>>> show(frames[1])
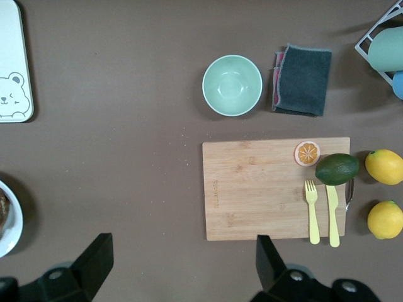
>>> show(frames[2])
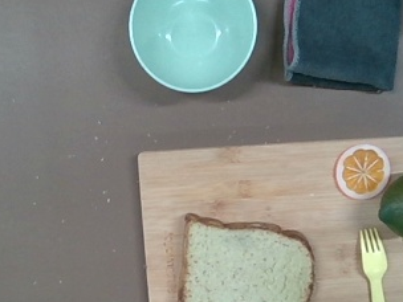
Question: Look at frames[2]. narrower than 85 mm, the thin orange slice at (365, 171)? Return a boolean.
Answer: True

